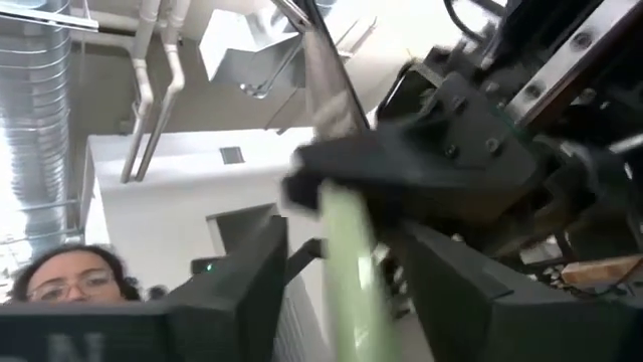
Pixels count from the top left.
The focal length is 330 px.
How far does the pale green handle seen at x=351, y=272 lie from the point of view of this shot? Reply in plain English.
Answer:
From the lens, the pale green handle seen at x=351, y=272 is about 0.09 m away.
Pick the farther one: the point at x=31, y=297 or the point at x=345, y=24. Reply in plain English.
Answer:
Checking the point at x=31, y=297 against the point at x=345, y=24, the farther from the camera turns out to be the point at x=345, y=24.
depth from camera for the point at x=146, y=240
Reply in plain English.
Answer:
The range from the camera to the point at x=146, y=240 is 3.24 m.
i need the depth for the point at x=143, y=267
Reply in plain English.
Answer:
Relative to the camera, the point at x=143, y=267 sits at a depth of 3.13 m.
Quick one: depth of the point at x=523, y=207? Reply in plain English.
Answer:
The distance between the lens and the point at x=523, y=207 is 0.13 m.
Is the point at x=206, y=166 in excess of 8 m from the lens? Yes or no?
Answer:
no
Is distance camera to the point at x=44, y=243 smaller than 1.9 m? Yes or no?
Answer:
no
